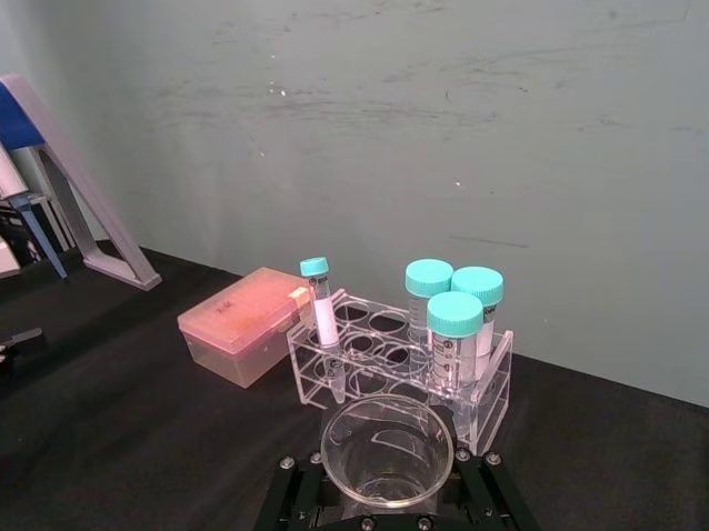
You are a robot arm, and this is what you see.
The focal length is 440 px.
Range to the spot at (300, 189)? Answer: 84.0 cm
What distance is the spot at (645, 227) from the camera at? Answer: 54.2 cm
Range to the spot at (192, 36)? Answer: 81.5 cm
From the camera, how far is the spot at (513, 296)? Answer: 68.9 cm
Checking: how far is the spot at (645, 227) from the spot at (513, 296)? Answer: 20.8 cm
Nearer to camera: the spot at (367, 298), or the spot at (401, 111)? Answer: the spot at (401, 111)
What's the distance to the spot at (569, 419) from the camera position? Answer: 32.8 cm
